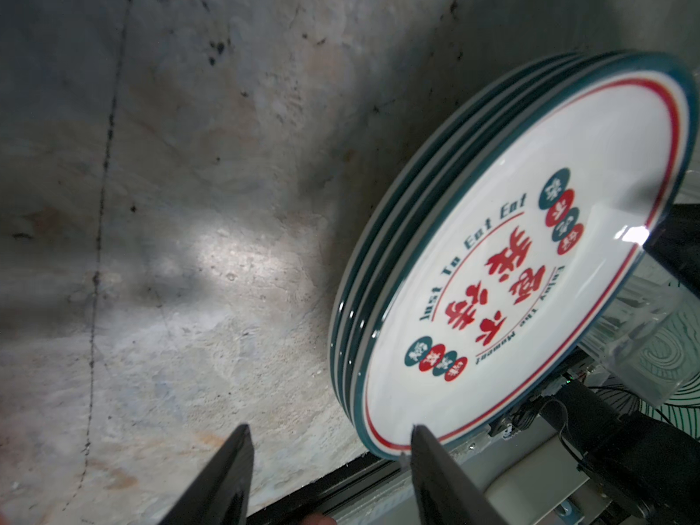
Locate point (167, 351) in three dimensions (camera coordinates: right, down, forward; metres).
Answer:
(-0.071, 0.033, 0.110)

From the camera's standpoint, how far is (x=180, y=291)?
0.332 ft

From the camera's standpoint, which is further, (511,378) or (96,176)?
(511,378)

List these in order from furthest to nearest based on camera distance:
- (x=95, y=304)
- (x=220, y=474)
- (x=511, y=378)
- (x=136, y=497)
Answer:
(x=511, y=378) > (x=136, y=497) > (x=95, y=304) > (x=220, y=474)

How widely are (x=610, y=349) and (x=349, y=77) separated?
279 millimetres

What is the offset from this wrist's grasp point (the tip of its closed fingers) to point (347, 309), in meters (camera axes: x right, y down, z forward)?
(0.006, -0.038, 0.011)

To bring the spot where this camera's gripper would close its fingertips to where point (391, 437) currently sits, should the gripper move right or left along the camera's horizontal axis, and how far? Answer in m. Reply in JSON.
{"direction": "right", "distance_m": 0.028}

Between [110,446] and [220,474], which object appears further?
[110,446]

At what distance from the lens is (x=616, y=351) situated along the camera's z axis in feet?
0.791

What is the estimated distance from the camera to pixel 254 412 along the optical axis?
0.495 feet

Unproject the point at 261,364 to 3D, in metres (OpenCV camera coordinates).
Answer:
(-0.043, 0.046, 0.138)

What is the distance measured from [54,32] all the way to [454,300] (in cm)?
15.7

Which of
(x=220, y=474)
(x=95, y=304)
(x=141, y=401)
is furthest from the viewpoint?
(x=141, y=401)

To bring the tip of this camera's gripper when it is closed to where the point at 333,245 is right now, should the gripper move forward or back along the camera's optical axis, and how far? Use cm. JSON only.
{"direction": "forward", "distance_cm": 3.3}

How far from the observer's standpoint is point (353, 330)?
101 millimetres

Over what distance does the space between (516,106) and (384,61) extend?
0.142 feet

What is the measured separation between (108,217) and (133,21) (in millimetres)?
47

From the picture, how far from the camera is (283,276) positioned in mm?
121

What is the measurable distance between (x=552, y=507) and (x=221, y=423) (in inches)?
25.95

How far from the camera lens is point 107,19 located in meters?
0.064

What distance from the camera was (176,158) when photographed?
0.272ft

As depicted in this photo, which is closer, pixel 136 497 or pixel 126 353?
pixel 126 353

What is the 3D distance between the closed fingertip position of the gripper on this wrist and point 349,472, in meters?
0.185

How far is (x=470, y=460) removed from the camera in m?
0.420

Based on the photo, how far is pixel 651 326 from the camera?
9.06 inches

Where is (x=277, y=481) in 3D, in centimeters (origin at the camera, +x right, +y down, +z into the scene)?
(-5.0, 14.1, 19.6)
